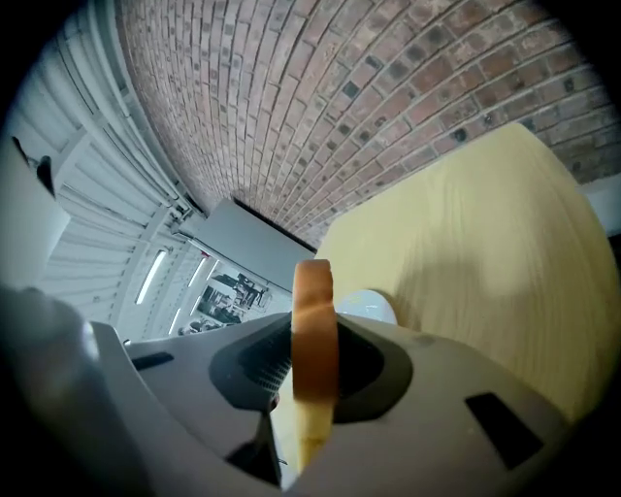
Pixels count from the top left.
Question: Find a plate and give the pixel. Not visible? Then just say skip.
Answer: (372, 307)

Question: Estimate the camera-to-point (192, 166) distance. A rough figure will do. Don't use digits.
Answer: One hundred twenty-one centimetres.

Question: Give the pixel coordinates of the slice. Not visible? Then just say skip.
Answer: (312, 319)

